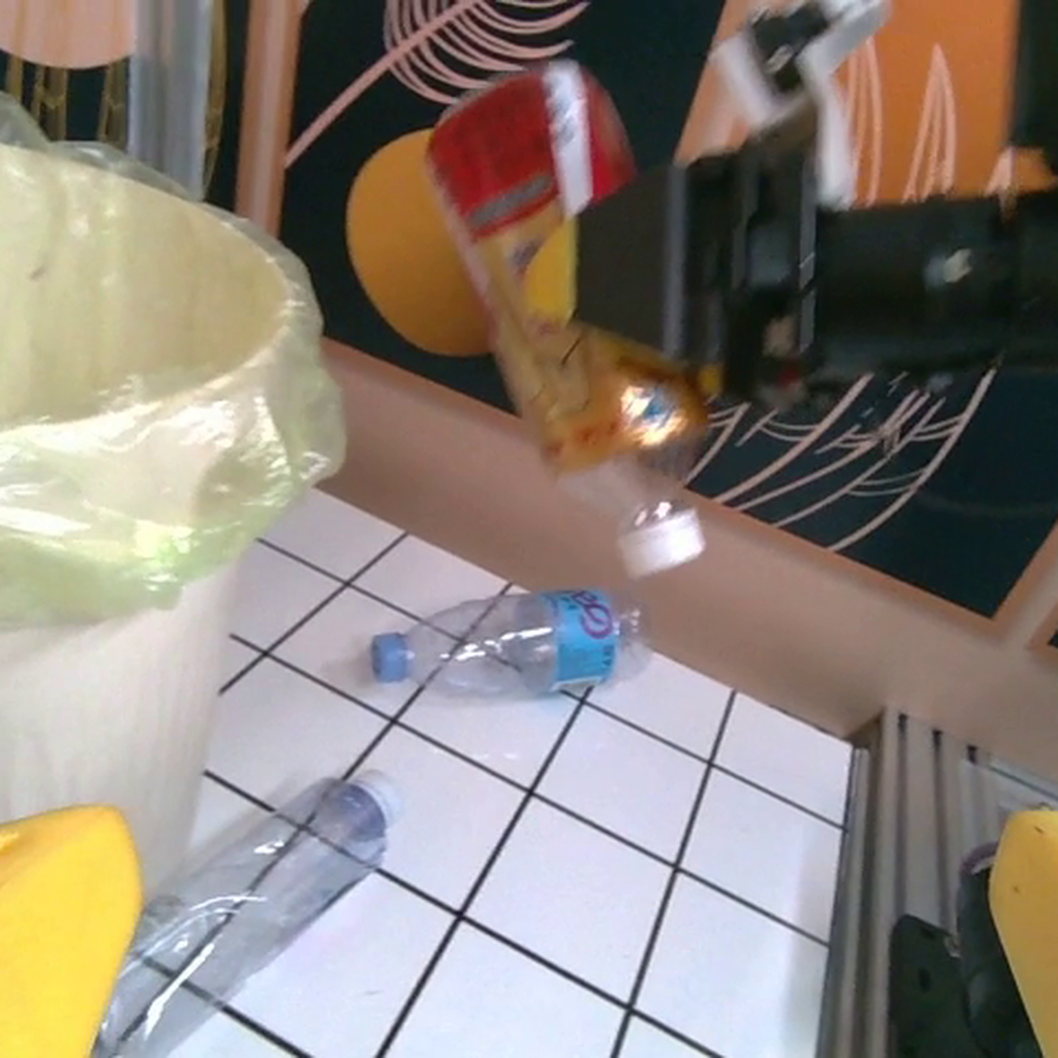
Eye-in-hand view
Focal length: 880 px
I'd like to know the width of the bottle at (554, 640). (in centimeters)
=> The bottle at (554, 640): about 6.6 centimeters.
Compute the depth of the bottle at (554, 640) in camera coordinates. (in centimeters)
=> Somewhere near 58.6 centimeters.
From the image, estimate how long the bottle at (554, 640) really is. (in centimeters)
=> I'd guess 19.1 centimeters.
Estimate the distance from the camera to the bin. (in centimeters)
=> About 24.7 centimeters.
